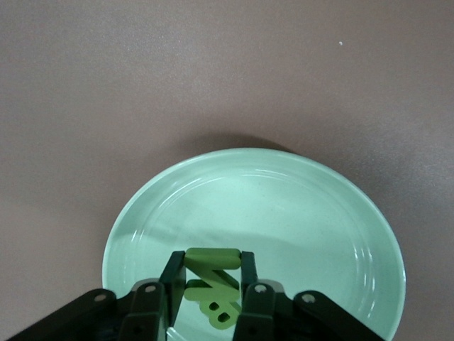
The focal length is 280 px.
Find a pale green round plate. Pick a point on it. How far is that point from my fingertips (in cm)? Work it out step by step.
Where the fingertips would meet: at (212, 277), depth ≈ 16.4 cm
Pale green round plate: at (317, 236), depth ≈ 19.1 cm
Forward = object depth - fingertip depth = 19.1 - 16.4 = 2.7 cm
Right of the fingertips ≈ 7.2 cm
Down from the fingertips ≈ -1.9 cm
Straight-line distance = √(forward² + right² + down²) = √(2.7² + 7.2² + (-1.9)²) = 7.9 cm
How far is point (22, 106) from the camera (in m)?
0.189
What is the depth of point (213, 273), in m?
0.149
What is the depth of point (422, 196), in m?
0.186
